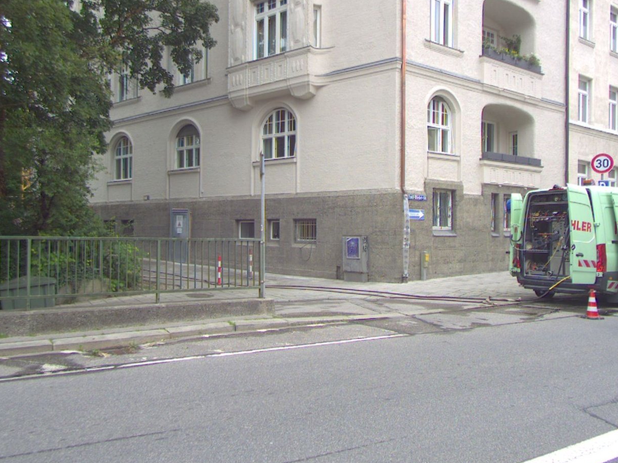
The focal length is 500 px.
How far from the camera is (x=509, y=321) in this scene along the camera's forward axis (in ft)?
28.8

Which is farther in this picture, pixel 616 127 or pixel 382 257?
pixel 616 127

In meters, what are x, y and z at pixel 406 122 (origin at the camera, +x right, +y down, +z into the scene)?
(3.04, -3.31, 16.20)

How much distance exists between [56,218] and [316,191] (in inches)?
328

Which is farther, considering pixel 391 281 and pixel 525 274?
pixel 391 281

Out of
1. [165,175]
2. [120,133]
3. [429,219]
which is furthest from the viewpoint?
[120,133]

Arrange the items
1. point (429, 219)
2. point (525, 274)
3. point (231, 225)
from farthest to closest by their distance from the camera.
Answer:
point (231, 225), point (429, 219), point (525, 274)

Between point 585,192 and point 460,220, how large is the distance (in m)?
6.53

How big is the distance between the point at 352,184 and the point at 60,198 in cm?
891

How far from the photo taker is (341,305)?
9942mm

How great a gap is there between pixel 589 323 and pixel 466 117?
10.2 meters

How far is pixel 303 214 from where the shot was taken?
17.6m

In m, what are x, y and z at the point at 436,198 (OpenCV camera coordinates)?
(4.31, -1.09, 17.54)

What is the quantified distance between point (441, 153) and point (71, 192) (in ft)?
38.4

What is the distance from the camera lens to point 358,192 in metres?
16.4

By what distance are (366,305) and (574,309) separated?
4.06 meters

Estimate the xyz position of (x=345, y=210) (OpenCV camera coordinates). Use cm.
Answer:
(117, -68, 1662)

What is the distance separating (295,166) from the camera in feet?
58.7

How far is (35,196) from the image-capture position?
40.0 feet

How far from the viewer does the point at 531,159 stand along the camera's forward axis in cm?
2029

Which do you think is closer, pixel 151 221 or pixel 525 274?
pixel 525 274

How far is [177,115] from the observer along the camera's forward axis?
21315 millimetres

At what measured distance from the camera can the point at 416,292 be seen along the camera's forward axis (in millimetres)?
12706
